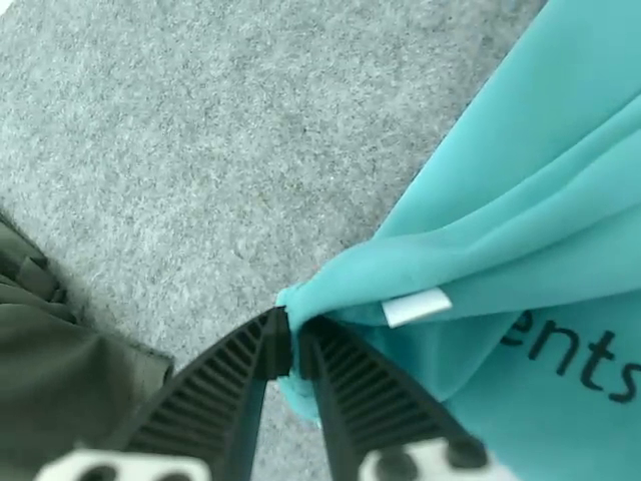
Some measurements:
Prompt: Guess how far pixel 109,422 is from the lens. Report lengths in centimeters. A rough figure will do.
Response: 20 centimeters

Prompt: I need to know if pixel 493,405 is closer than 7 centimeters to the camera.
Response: Nope

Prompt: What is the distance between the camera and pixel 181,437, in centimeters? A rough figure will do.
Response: 8 centimeters

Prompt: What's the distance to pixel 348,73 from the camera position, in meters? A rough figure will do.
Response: 0.20 meters

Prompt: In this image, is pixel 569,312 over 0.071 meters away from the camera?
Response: Yep

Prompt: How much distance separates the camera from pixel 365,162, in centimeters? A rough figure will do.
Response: 19 centimeters

